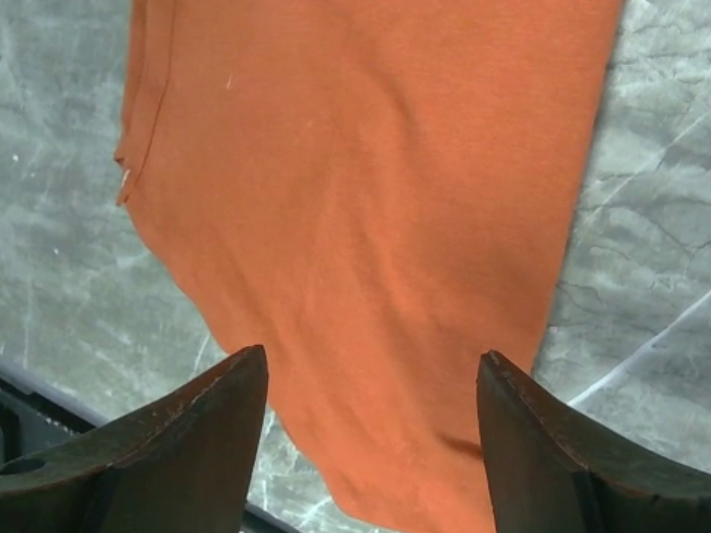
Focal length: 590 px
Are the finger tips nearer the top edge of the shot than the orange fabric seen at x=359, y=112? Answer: No.
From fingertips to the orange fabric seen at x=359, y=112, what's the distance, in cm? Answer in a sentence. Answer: That's about 8.7 cm.
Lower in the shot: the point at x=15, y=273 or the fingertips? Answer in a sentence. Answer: In the shot, the fingertips appear lower than the point at x=15, y=273.
